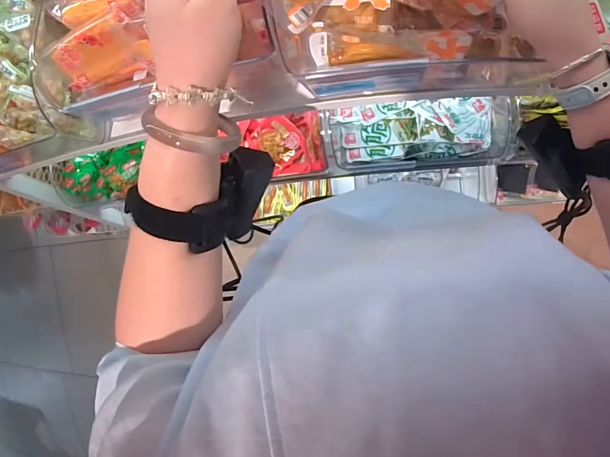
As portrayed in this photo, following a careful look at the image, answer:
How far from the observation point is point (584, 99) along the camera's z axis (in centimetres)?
20.4

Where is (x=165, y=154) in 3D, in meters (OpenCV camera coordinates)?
(-0.084, -0.043, 0.234)

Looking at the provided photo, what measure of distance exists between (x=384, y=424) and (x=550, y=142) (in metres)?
0.23

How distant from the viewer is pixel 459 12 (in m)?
0.31

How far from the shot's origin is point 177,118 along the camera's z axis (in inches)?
8.66

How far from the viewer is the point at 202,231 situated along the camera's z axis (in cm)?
26.5

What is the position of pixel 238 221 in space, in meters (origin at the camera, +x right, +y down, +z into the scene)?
(-0.051, -0.005, 0.311)

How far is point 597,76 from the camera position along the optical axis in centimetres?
19.5

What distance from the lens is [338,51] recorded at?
318 mm

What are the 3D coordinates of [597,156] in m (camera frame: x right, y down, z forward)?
(0.195, -0.051, 0.226)

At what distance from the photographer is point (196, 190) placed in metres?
0.25

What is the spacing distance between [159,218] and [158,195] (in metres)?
0.01

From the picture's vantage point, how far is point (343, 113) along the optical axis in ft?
1.97

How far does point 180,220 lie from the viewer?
0.25 metres
